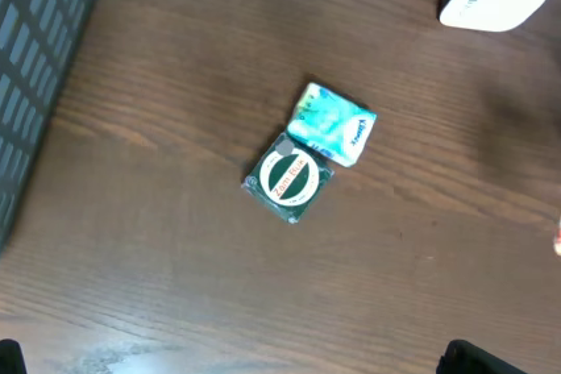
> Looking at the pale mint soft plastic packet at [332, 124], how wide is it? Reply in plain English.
It measures about 7.2 cm.
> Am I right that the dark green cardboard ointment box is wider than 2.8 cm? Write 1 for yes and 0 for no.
1
